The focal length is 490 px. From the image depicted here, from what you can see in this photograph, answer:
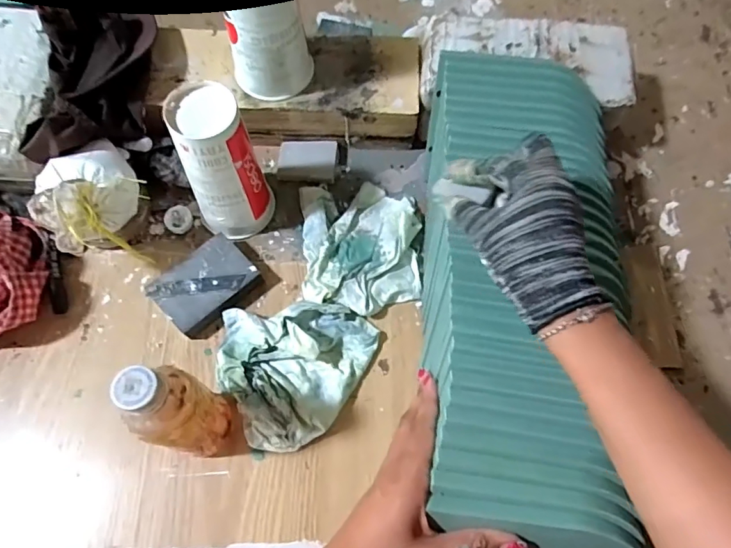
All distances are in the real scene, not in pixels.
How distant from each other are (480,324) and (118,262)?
0.40m

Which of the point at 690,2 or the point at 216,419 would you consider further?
the point at 690,2

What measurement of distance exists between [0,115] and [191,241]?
0.722 feet

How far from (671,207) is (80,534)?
70.3 centimetres

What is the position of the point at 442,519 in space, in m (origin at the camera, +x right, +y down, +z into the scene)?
(0.052, 0.166, 0.333)

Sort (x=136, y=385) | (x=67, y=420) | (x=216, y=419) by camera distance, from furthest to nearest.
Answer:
(x=67, y=420)
(x=216, y=419)
(x=136, y=385)

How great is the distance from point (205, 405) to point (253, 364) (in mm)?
90

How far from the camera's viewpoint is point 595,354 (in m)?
0.30

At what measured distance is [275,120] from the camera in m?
0.56

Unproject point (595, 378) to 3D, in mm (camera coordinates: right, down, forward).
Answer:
(142, 65, 304)

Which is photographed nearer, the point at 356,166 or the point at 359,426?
the point at 359,426

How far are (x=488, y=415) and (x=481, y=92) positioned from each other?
1.010 ft

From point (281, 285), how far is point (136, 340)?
158mm

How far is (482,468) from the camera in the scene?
0.35 metres

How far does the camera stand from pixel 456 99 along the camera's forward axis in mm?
475

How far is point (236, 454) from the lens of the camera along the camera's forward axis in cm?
46.7

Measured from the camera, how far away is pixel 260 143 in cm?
59.6

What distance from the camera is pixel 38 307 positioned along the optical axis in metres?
0.50

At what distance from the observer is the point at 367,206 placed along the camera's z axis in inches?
22.49

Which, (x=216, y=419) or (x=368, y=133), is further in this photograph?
(x=368, y=133)

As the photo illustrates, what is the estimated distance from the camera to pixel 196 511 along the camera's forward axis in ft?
1.46

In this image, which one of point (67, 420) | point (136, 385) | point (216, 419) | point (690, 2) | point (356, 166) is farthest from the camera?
point (690, 2)

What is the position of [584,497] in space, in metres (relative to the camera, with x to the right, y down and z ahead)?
(0.152, 0.155, 0.342)
